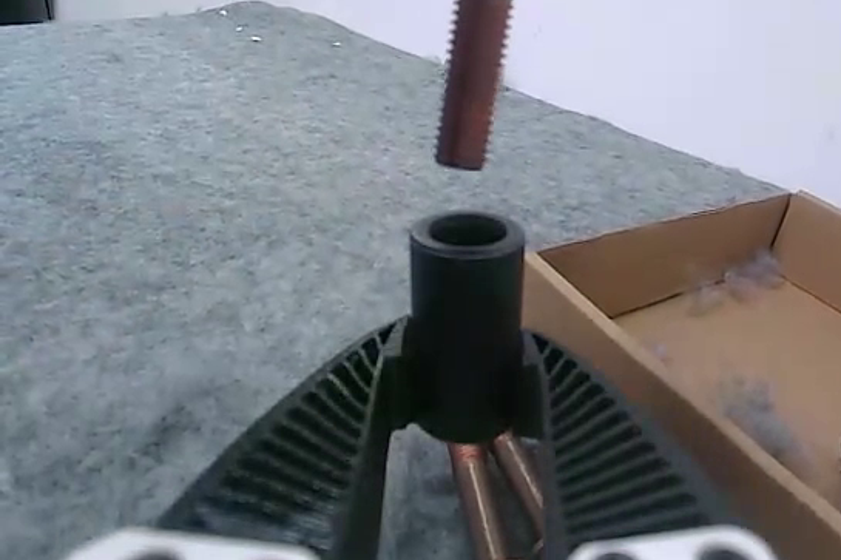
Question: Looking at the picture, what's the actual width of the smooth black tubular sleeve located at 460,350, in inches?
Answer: 0.8

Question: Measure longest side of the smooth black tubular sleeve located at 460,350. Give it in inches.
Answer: 1.6

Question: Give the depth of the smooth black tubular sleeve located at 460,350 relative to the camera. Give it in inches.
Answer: 4.6

